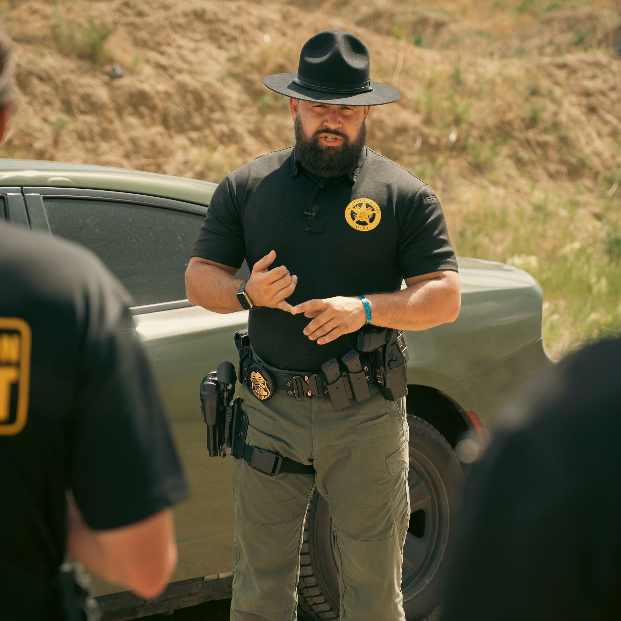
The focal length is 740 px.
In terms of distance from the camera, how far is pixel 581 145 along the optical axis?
12.1 m

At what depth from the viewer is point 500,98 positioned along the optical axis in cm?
1213

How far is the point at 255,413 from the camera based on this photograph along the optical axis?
2359 millimetres

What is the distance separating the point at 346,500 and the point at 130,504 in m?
1.37

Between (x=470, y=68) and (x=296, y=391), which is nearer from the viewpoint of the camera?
(x=296, y=391)

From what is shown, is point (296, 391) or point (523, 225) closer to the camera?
point (296, 391)

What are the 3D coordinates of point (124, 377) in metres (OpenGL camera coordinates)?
(-0.25, -0.09, -0.99)

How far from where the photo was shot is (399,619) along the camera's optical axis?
2327 millimetres

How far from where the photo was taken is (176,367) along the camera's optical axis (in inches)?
99.4

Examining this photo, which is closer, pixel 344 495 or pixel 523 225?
pixel 344 495

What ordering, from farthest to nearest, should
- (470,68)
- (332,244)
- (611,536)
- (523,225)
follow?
(470,68) > (523,225) > (332,244) > (611,536)

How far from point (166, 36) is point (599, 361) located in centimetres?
1152

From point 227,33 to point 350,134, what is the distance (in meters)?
10.2

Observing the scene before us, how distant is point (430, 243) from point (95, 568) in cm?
152

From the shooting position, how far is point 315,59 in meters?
2.46

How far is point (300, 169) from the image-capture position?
2.42m

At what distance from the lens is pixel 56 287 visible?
95 cm

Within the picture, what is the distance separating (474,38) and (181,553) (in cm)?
1529

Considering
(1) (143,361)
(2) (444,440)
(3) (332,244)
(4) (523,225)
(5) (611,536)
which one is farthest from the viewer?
(4) (523,225)

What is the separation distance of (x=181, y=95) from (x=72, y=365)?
9.94 m

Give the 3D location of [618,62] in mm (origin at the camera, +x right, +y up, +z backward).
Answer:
(5496, 4422, -13124)

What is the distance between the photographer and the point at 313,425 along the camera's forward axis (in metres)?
2.29

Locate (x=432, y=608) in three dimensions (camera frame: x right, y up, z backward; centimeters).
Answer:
(49, -120, -297)
